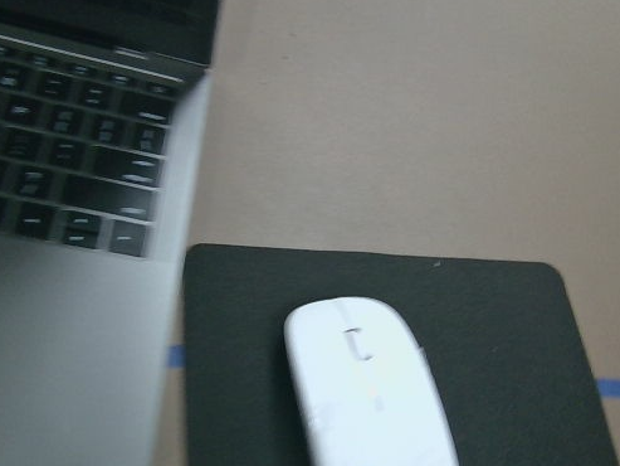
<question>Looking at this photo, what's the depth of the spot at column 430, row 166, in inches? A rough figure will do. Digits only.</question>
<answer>14</answer>
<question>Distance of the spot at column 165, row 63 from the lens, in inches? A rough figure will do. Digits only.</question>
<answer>12</answer>
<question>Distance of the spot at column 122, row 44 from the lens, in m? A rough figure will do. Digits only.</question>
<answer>0.30</answer>
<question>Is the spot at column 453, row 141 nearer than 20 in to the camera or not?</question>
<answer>Yes.</answer>
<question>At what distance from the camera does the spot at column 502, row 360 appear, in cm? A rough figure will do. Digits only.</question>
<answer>30</answer>
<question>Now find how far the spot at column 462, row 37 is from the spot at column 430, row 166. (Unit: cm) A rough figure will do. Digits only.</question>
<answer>10</answer>
